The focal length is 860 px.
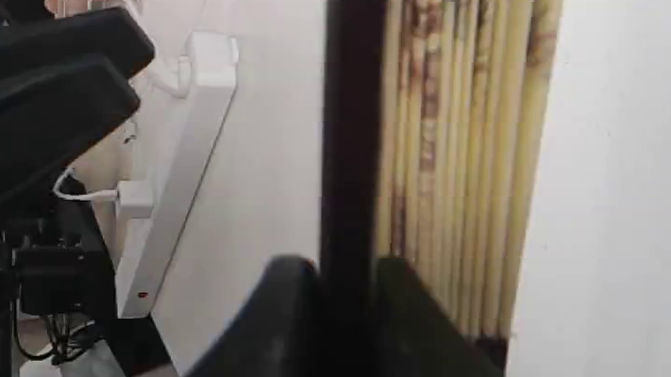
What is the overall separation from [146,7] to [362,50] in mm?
923

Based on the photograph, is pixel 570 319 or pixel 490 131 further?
pixel 570 319

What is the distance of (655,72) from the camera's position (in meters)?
0.246

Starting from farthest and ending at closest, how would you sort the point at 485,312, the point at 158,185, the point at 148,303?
the point at 148,303 > the point at 158,185 > the point at 485,312

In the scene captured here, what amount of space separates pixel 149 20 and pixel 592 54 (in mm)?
776

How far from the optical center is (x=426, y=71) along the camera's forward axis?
0.115 m

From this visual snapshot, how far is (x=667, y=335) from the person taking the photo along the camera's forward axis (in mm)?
246

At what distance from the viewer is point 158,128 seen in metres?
0.735

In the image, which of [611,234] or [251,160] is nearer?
[611,234]

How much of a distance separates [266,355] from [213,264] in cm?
61.7

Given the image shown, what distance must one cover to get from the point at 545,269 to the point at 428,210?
18.1 cm

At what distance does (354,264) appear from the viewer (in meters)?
0.118

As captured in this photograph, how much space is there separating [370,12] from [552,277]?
7.99 inches

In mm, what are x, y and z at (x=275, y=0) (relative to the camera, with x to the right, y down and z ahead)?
(-40, -126, 564)

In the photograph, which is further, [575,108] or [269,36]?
[269,36]

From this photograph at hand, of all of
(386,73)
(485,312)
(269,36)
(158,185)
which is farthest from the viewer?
(158,185)

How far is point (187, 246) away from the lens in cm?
79.2

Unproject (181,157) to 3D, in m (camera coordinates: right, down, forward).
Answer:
(-0.127, -0.025, 0.705)

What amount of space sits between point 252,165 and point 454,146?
0.492 m

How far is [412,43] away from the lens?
112mm

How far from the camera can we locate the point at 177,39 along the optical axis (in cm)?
83.7

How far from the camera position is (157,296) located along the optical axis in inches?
35.75

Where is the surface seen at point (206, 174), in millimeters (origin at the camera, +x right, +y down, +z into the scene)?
(-110, -12, 729)
